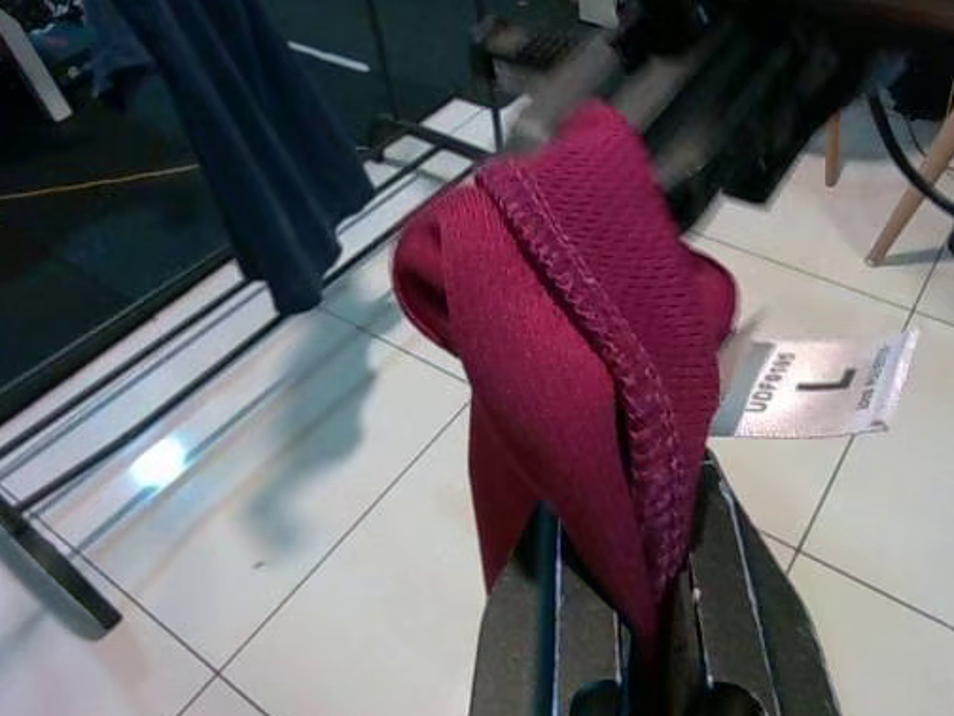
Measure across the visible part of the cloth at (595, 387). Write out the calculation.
Real size ≈ 5.1 cm
Endpoints: (524, 158), (661, 599)
Size in pixels = √((661 − 524)² + (599 − 158)²) = 462 px
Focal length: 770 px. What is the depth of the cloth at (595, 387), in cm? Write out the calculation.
Distance from the camera = focal length × real size / size in pixels = 770 × 5.1 / 462 = 8.5 cm
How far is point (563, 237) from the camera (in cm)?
8.5
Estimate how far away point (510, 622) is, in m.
0.069
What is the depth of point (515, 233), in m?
0.087
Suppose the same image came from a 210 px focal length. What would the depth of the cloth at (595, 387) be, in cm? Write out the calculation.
Distance from the camera = focal length × real size / size in pixels = 210 × 5.1 / 462 = 2.3 cm
